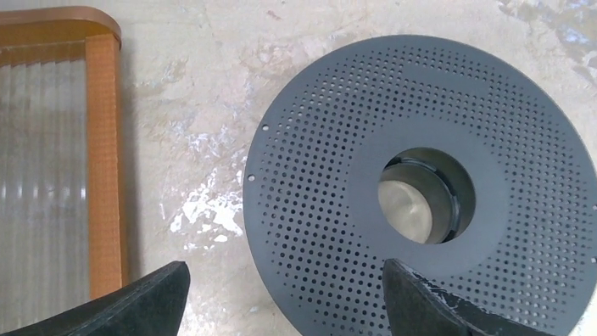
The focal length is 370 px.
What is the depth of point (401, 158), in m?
0.212
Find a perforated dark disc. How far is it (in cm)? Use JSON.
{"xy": [412, 93], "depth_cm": 21.0}
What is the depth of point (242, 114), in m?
0.273
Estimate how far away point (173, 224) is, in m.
0.251
